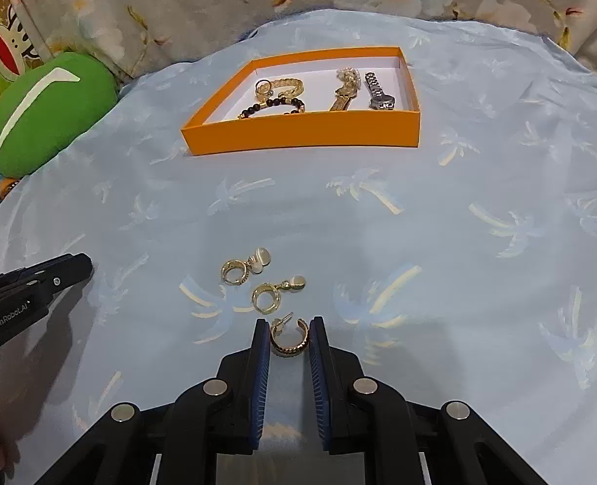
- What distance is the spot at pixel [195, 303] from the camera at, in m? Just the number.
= 0.155
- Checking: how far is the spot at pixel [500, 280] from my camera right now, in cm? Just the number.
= 13.0
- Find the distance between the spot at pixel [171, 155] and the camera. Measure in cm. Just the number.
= 28.4
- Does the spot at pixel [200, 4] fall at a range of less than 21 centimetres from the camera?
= no
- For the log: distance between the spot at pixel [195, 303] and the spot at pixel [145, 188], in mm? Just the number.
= 152
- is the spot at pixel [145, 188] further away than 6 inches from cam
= yes
